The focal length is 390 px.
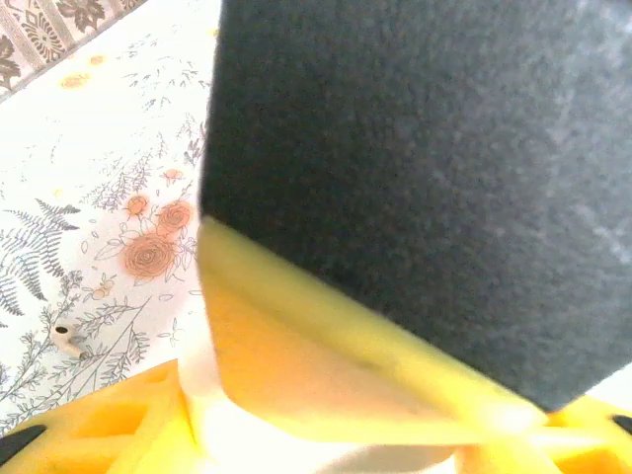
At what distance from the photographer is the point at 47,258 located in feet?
1.052

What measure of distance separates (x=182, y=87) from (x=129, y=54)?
0.098 m

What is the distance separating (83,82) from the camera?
0.440 metres

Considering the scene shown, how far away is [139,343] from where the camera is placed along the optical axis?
0.285m

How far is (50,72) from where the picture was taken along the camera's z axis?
17.62 inches

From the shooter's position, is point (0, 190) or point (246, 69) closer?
point (246, 69)

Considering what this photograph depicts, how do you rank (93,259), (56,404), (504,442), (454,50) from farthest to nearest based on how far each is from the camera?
1. (93,259)
2. (56,404)
3. (504,442)
4. (454,50)

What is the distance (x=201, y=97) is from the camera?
1.404 ft

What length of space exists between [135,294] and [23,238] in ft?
0.402

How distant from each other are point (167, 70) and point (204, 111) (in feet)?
0.295

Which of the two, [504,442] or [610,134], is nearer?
[610,134]

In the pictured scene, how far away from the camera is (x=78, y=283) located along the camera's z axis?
0.309 meters

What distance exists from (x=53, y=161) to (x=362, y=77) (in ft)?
1.443

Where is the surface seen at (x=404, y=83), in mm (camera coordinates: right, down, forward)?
(7, -13, 32)

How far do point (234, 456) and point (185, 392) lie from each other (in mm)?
16

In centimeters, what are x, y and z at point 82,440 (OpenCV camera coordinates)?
(-3.7, 3.1, 5.9)

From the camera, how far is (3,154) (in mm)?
381

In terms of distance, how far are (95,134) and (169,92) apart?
3.64 inches

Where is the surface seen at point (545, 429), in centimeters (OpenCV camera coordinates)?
(3.6, 3.0, 6.0)

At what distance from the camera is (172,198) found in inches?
13.94

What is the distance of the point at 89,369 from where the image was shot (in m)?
0.274

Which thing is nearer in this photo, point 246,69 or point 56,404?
point 246,69

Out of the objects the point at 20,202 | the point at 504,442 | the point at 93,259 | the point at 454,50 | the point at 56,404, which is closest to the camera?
the point at 454,50
